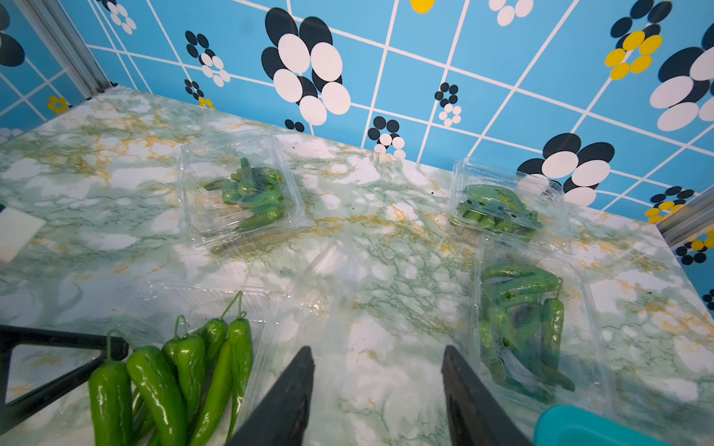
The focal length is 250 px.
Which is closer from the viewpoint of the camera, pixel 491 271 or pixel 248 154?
pixel 491 271

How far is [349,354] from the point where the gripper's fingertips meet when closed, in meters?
0.205

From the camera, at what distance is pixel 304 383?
0.266 feet

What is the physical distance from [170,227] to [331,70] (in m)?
0.340

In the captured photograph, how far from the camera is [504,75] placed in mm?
397

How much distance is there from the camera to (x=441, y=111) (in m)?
0.451

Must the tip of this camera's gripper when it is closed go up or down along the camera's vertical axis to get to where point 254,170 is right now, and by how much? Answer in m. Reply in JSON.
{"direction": "up", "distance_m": 0.115}

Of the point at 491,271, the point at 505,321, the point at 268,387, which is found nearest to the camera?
the point at 268,387

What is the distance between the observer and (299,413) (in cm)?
7.9

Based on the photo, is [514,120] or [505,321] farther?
[514,120]

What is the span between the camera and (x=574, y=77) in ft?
1.254

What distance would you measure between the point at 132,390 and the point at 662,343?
23.83 inches

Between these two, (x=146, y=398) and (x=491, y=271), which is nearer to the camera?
(x=146, y=398)

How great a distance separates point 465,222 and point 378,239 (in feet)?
0.446

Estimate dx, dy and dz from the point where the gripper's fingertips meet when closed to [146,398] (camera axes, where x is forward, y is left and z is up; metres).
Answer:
(0.099, 0.176, -0.081)

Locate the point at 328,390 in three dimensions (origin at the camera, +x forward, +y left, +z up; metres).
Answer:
(0.256, 0.042, -0.165)

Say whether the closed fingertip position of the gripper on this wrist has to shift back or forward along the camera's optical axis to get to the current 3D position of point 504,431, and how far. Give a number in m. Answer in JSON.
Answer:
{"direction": "back", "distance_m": 0.036}

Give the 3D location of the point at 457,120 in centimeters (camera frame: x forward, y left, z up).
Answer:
(45.6, -16.0, 16.5)

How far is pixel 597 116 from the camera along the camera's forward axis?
411 mm

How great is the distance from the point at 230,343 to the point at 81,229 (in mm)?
269

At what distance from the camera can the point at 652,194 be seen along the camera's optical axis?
48.0 cm

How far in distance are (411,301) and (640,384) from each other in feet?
0.930

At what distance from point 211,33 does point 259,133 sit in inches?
6.43

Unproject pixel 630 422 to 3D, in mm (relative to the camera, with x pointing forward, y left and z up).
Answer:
(273, -285, -210)

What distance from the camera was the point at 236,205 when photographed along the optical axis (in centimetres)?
31.3

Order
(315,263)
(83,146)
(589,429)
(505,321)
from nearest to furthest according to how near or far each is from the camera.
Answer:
(589,429), (505,321), (315,263), (83,146)

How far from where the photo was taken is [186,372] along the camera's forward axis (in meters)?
0.220
